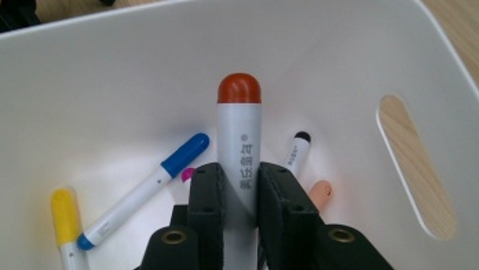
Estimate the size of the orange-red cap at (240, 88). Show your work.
Physical span ≈ 1.4 cm
Edges: (219, 88), (259, 88)
Span in pixels = 259 − 219 = 40 px
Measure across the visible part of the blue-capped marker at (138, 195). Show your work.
Physical span ≈ 13.2 cm
Edges: (80, 247), (207, 136)
Span in pixels = √((207 − 80)² + (247 − 136)²) = 169 px
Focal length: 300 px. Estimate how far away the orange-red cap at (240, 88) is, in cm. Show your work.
Depth = focal length × physical span ÷ span in pixels = 300 × 1.4 ÷ 40 = 10.5 cm
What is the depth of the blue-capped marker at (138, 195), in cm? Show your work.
Depth = focal length × physical span ÷ span in pixels = 300 × 13.2 ÷ 169 = 23.4 cm
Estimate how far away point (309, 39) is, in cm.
17.8
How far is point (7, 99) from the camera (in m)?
0.169
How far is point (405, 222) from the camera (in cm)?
17.5
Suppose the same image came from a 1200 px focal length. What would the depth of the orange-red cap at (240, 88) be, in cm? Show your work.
Depth = focal length × physical span ÷ span in pixels = 1200 × 1.4 ÷ 40 = 42.0 cm
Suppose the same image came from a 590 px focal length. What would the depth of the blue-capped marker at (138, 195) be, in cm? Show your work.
Depth = focal length × physical span ÷ span in pixels = 590 × 13.2 ÷ 169 = 46.1 cm
